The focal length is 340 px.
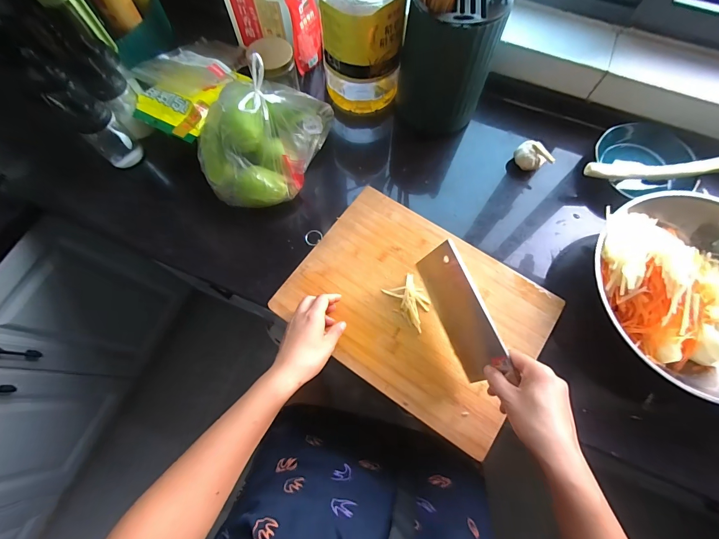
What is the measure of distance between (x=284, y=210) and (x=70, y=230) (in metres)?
0.521

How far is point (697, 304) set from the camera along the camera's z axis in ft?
1.518

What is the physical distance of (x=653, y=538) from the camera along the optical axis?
86.2 centimetres

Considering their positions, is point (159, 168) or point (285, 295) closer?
point (285, 295)

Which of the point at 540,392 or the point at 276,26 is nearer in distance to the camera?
the point at 540,392

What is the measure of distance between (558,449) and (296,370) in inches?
10.96

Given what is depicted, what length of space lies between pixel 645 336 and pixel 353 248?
45.0 centimetres

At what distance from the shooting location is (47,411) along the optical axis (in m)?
0.797

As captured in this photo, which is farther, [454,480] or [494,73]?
[494,73]

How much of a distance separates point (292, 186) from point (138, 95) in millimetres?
342

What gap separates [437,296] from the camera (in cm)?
49.9

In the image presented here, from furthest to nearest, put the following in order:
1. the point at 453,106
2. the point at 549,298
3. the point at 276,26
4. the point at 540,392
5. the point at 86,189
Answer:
1. the point at 86,189
2. the point at 276,26
3. the point at 453,106
4. the point at 549,298
5. the point at 540,392

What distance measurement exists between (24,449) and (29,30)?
875 mm

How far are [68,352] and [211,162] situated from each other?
63.6cm

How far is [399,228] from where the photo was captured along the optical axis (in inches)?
22.23

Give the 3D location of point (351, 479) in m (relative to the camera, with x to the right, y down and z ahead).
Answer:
(-0.011, 0.285, 0.455)

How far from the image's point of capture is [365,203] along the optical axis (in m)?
0.578

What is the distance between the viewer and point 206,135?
0.572 m

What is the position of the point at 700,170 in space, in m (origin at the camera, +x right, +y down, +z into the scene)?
(0.570, -0.165, 0.561)

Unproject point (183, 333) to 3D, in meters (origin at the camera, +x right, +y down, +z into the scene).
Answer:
(-0.617, 0.223, 1.173)

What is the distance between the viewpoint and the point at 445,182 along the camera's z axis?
842mm

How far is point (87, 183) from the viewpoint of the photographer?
102.0 cm

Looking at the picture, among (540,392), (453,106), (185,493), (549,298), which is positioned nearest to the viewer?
(185,493)
